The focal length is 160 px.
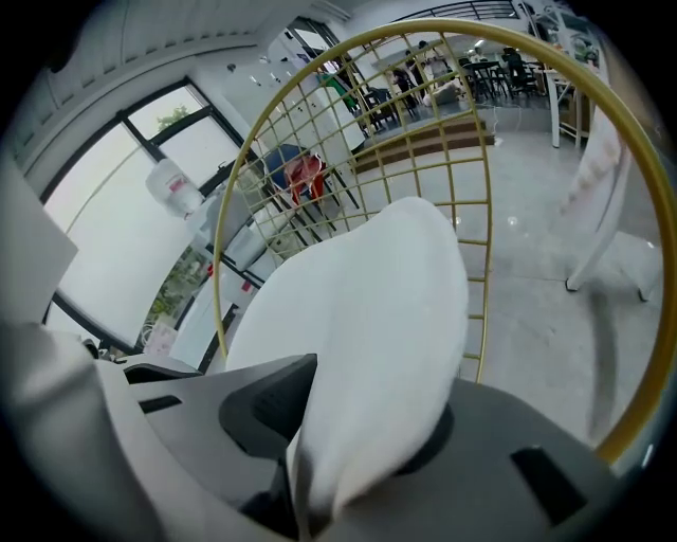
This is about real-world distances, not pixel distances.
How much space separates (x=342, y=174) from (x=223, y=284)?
6.009 ft

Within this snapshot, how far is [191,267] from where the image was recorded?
1365 millimetres

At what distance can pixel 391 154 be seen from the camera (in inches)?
64.18

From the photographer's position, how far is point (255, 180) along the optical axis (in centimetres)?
181.8

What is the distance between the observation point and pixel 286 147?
1.184 meters

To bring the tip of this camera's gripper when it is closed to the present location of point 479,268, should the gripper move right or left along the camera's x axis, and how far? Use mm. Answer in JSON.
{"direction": "right", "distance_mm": 599}

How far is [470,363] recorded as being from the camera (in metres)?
0.394

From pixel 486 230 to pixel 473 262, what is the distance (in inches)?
8.73

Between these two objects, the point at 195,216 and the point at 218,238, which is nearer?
the point at 218,238

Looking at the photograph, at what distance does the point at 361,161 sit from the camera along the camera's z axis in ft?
6.452

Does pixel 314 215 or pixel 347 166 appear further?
pixel 347 166

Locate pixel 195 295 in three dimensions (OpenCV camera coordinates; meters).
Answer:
(-1.477, 0.205, 1.322)

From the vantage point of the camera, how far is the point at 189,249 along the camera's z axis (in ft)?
4.423

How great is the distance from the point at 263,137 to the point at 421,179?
1709 mm

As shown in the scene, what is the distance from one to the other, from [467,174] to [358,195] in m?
1.030

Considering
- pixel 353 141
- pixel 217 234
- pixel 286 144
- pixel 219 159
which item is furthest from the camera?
pixel 353 141

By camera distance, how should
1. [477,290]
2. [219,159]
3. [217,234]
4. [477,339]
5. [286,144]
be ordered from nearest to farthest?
[217,234], [477,339], [477,290], [286,144], [219,159]

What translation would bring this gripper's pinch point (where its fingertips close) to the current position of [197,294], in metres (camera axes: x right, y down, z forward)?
(-1.429, 0.138, 1.209)

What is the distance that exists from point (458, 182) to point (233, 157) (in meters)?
2.335

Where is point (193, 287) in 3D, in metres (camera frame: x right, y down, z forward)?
(-1.586, 0.124, 1.394)

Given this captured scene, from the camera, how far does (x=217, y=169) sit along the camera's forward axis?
1.366 m

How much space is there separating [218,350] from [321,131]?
8.637ft

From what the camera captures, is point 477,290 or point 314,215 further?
point 314,215

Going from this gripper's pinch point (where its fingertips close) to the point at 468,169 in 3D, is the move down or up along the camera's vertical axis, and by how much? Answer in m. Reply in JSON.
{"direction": "up", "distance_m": 0.904}

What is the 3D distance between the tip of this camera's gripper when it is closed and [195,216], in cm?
137.1

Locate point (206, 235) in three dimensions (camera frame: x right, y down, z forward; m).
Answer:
(-0.955, -0.293, 0.954)

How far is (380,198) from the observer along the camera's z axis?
132.4 centimetres
